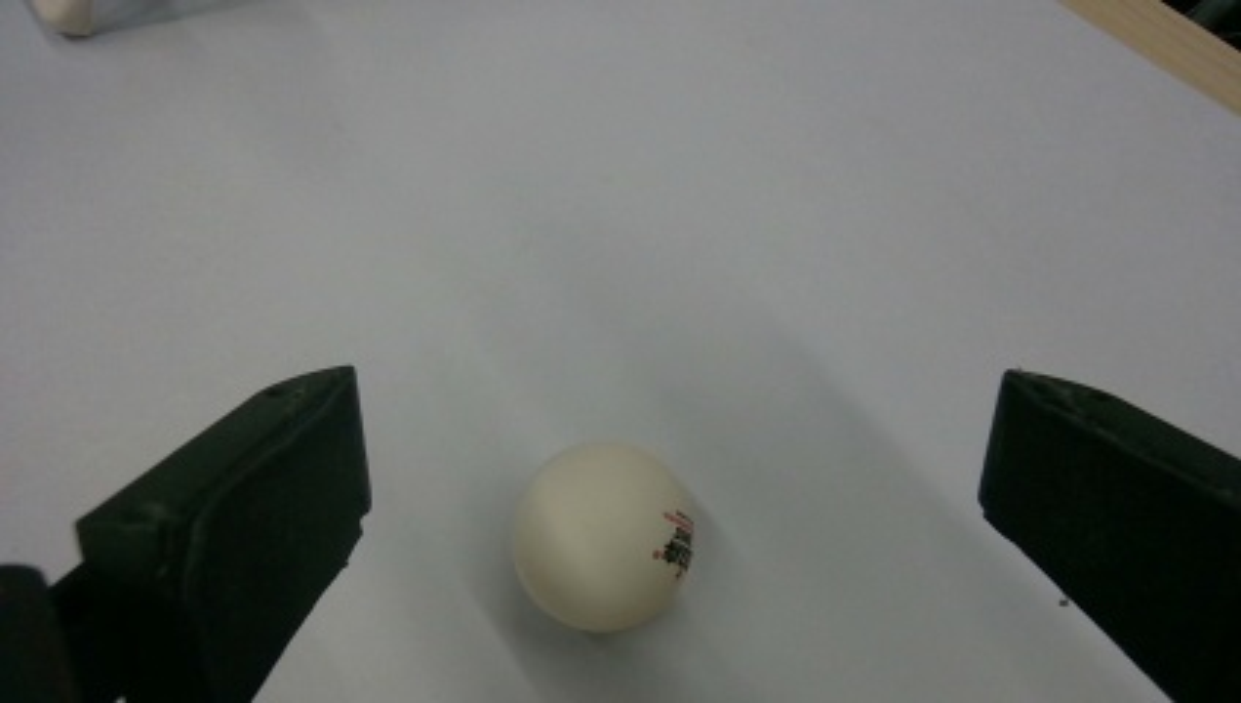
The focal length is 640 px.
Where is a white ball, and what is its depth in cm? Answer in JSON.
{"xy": [607, 534], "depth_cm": 12.5}
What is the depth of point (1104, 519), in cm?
7.2
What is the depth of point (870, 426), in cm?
17.9
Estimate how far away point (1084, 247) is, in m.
0.218
